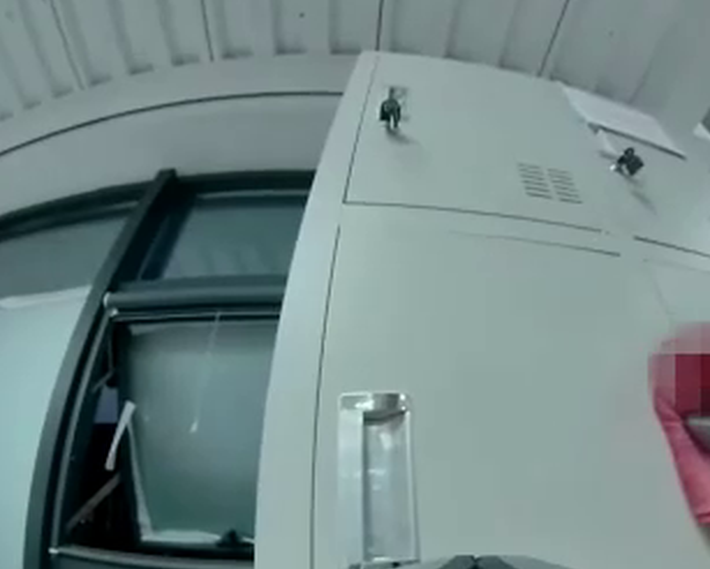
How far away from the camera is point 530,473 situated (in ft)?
0.53

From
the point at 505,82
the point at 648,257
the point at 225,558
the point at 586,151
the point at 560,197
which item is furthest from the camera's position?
the point at 225,558

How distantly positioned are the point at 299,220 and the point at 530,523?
1.60 m

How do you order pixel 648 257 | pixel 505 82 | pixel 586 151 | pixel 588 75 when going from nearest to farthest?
1. pixel 648 257
2. pixel 586 151
3. pixel 505 82
4. pixel 588 75

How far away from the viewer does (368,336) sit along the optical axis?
0.23 m

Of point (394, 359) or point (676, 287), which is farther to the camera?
point (676, 287)

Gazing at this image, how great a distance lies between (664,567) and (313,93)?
1.68 metres

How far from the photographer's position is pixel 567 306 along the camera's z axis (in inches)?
9.34

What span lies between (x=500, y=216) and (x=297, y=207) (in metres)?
1.48

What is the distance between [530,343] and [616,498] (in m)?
0.12

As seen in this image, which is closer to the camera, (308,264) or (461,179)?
(308,264)

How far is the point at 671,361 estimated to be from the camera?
0.16 metres

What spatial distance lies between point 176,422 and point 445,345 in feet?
3.92

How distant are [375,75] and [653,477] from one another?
1.974 feet

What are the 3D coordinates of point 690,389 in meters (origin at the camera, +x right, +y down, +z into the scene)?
(0.210, 0.055, 0.148)

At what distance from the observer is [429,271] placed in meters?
0.26

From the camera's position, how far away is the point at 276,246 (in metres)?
1.58

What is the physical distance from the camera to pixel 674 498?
0.13 metres

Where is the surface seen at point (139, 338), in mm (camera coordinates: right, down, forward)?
(-783, 157, 1251)

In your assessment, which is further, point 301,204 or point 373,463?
point 301,204

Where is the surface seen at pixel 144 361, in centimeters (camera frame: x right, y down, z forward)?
(-75.7, 23.3, 121.7)

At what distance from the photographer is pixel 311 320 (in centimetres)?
24.0

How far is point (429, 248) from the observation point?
279 millimetres
